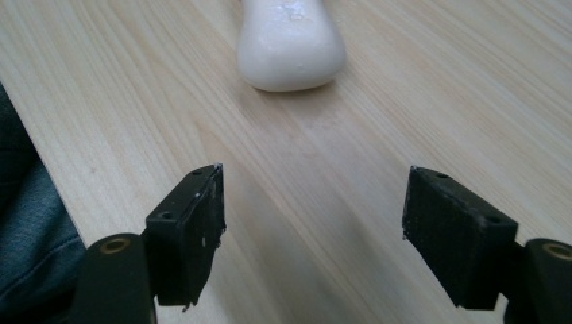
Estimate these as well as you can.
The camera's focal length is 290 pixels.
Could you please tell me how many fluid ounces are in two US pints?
There are 32 US fluid ounces in two US pints.
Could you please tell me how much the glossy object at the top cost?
Sorry, the photo can't show that.
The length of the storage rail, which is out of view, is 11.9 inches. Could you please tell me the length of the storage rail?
11.9 inches
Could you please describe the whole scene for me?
Two black gripper jaws reach in from the bottom corners over a light wood-grain tabletop. A smooth, glossy white object with a rounded end sits near the top, partly cut off by the edge of the picture. Some dark blue fabric that looks like denim is visible at the left.
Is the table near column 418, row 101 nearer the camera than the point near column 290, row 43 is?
no
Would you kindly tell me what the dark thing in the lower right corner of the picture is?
It is one of the black jaws of the gripper.
